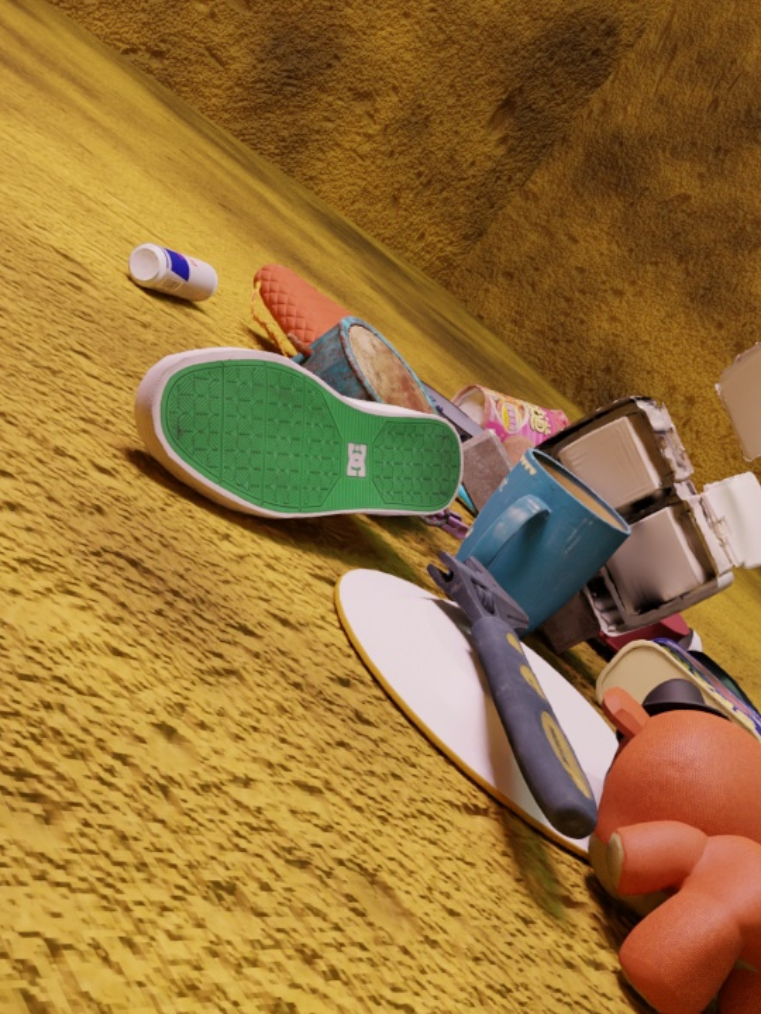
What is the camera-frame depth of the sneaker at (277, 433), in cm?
71.9
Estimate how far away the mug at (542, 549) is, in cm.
80.9
